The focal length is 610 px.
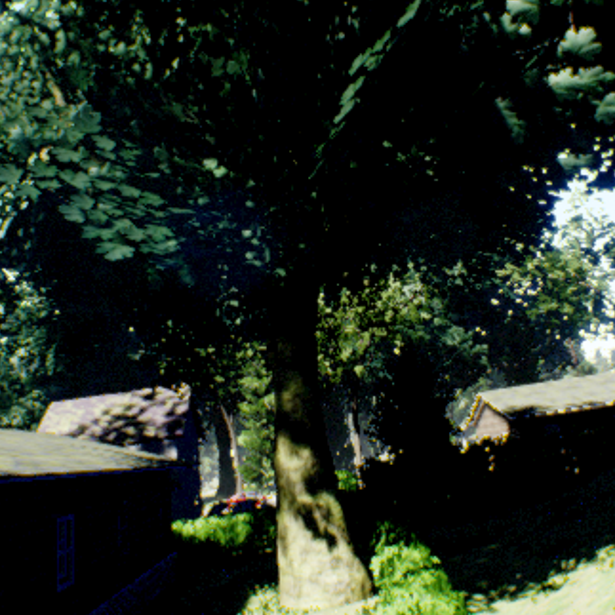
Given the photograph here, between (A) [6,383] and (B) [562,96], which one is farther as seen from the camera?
(A) [6,383]

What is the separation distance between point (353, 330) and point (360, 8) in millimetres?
54632

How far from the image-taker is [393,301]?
198ft

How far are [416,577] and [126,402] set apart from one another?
44209 mm

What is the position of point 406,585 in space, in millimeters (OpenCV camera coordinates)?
(1720, 4648, 10876)

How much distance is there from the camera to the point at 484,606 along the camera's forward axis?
14.9 metres

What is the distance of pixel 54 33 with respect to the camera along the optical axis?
12775 millimetres

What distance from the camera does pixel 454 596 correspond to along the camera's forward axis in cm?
976

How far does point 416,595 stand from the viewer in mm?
9482

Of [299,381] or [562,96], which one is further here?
[299,381]

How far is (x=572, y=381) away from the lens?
47.8 m

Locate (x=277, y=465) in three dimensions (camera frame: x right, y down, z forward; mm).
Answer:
(-811, 4355, 17965)

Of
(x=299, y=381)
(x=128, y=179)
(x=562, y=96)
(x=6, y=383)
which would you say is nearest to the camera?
(x=562, y=96)

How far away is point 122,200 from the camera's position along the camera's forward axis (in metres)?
14.2

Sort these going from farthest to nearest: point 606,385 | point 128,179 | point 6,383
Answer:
point 6,383 > point 606,385 > point 128,179

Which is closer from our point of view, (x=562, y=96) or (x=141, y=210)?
(x=562, y=96)

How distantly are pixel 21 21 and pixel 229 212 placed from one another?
536 centimetres

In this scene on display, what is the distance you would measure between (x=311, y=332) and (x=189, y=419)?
37.6 m

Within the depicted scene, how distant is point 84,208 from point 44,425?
42603 mm

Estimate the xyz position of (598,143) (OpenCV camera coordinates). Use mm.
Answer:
(11589, -6563, 22978)

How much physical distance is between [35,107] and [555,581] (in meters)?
16.7

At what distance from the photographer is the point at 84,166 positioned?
540 inches

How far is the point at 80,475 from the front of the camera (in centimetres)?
1387
